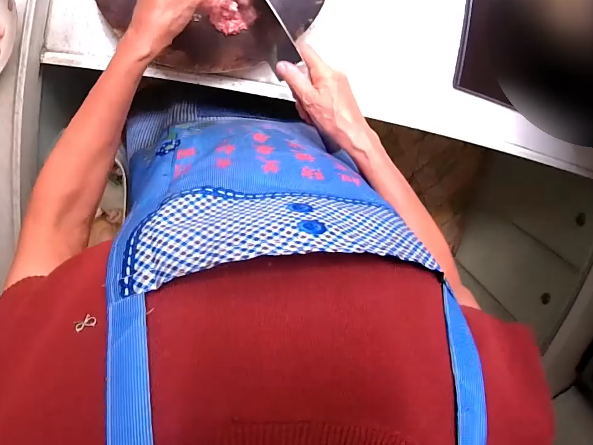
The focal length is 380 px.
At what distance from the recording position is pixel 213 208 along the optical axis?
0.818ft

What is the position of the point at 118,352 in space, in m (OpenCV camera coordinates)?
(-0.084, 0.068, 0.168)

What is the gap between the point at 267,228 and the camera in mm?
224

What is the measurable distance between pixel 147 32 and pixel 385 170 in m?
0.273

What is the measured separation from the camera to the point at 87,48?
1.407ft

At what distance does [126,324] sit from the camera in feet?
0.585

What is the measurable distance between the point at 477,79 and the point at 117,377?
0.650 metres

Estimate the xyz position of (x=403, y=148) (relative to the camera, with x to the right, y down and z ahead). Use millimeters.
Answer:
(397, -255, 1336)

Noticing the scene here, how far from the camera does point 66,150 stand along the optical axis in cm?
28.9

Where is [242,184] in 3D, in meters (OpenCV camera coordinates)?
(-0.040, -0.028, 0.280)

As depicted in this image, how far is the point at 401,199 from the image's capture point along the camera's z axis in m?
0.400

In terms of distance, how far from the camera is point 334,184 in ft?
1.034

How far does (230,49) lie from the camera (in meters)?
0.449

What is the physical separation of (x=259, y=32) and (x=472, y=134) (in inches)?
16.21

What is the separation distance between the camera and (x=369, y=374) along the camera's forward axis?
0.594ft
